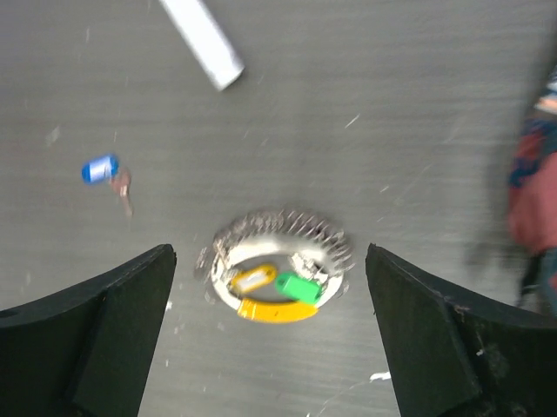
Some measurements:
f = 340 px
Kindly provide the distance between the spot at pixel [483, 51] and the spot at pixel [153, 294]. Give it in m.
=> Around 0.34 m.
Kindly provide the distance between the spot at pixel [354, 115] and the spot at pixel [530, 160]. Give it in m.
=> Around 0.15 m.
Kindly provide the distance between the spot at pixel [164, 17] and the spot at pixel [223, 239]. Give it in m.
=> Around 0.25 m.
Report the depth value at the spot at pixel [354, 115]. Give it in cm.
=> Around 33 cm.
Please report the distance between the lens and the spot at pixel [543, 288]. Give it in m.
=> Around 0.25 m.
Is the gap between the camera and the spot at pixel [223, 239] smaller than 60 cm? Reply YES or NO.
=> YES.
